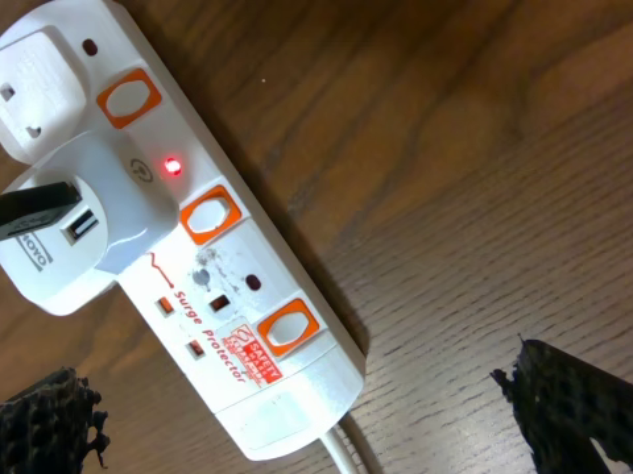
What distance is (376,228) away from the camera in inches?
6.89

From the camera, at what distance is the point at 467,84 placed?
0.157 m

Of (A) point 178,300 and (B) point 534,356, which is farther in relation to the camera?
(A) point 178,300

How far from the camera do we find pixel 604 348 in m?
0.170

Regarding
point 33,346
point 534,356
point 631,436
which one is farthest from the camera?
point 33,346

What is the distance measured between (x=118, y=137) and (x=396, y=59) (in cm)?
10.3

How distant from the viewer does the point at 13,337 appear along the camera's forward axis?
0.722ft

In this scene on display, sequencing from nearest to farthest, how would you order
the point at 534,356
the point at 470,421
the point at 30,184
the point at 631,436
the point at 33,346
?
1. the point at 631,436
2. the point at 534,356
3. the point at 30,184
4. the point at 470,421
5. the point at 33,346

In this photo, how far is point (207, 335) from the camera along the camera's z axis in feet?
0.557

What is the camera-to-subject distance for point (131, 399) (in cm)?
21.6

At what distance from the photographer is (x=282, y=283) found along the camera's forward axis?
16.6 centimetres

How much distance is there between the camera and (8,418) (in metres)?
0.068

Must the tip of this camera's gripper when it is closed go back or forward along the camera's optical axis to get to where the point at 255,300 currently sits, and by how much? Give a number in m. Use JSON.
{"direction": "forward", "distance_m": 0.069}

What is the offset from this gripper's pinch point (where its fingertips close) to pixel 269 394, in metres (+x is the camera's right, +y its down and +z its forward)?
(-0.011, 0.029, 0.076)

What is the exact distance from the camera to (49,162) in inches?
5.08

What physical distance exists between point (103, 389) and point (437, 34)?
0.227 meters

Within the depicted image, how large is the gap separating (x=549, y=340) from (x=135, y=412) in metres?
0.198

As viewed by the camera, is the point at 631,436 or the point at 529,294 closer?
the point at 631,436

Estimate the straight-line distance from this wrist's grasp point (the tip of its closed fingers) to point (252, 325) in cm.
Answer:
7.3

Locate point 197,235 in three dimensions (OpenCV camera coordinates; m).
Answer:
(-0.047, -0.001, 0.164)

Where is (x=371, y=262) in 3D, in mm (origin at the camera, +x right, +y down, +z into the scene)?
(22, 11, 179)

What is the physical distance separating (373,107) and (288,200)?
0.164ft

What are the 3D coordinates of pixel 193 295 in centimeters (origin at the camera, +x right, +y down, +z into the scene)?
(-4.9, 2.3, 16.7)

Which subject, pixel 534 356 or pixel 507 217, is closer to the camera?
pixel 534 356

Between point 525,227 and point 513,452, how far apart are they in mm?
98

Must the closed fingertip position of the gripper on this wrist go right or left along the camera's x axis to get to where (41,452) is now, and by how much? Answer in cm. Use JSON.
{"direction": "left", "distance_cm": 4.4}

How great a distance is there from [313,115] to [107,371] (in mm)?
166
